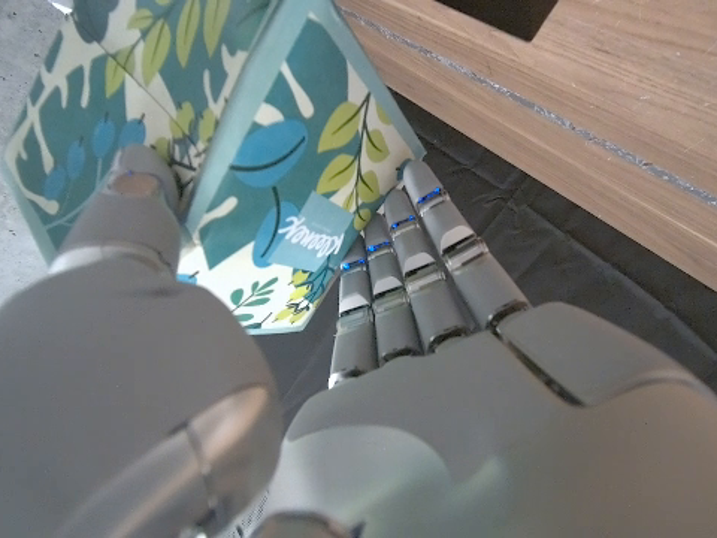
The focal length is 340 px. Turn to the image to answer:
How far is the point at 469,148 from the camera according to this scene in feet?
2.28

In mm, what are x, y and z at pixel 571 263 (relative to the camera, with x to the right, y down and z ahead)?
(383, -9, 566)

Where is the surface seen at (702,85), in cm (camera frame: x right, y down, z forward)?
(22.3, -10.9, 19.8)

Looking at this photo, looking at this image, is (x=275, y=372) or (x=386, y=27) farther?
(x=275, y=372)

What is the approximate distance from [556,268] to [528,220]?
9.9 cm

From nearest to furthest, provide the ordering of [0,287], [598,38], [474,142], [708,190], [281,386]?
[598,38], [708,190], [474,142], [281,386], [0,287]

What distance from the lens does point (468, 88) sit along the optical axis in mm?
476

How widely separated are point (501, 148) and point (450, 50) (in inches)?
9.54

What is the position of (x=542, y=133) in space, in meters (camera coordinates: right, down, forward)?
(0.246, -0.164, 0.424)

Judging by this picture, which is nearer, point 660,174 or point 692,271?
point 660,174

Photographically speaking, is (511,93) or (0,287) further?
(0,287)

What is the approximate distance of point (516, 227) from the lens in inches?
24.60

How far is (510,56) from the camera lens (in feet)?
1.08

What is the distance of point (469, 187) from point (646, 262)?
331mm

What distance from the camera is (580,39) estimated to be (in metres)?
0.24

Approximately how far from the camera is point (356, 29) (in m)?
0.62

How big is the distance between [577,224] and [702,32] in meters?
0.45

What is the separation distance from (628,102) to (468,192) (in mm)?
426

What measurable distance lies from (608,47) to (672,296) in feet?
1.47

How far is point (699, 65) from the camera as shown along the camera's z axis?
0.19 metres

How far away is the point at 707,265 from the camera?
15.86 inches

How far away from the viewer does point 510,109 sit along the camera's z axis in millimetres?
437

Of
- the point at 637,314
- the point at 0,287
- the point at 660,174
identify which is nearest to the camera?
the point at 660,174
